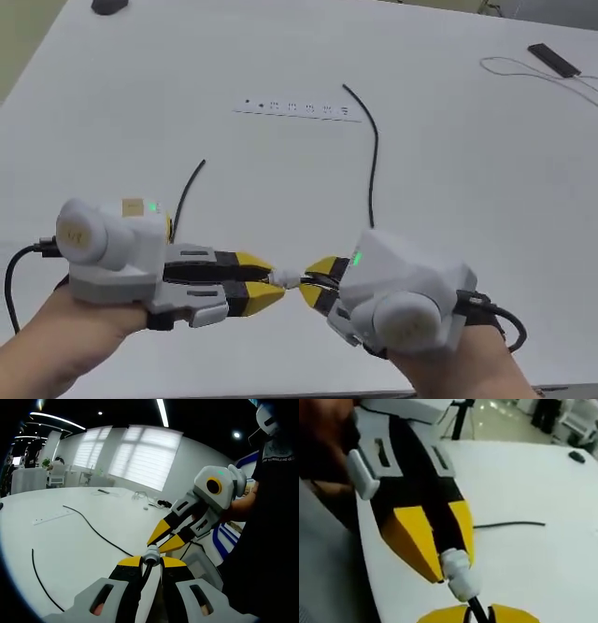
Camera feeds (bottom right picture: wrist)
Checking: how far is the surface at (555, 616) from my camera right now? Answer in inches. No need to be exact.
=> Looks like 12 in.
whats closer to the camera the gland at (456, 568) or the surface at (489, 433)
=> the gland at (456, 568)
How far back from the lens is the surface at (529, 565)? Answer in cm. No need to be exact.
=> The surface at (529, 565) sits about 38 cm away.
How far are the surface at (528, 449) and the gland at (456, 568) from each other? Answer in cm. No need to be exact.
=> They're about 77 cm apart.
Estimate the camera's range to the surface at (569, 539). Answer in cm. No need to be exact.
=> Somewhere near 45 cm.
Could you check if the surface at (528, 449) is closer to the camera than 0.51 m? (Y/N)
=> N
